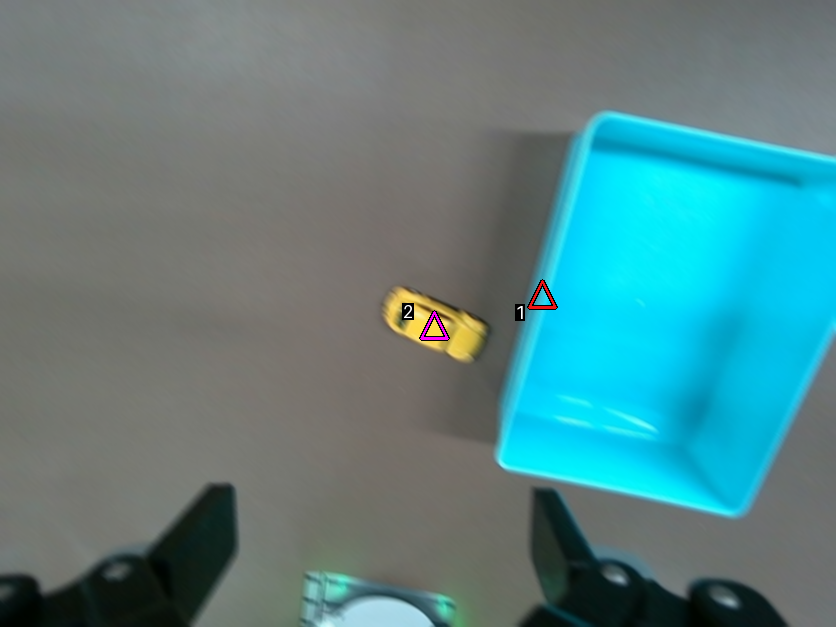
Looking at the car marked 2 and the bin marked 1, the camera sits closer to the bin.
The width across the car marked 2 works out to 47 mm.
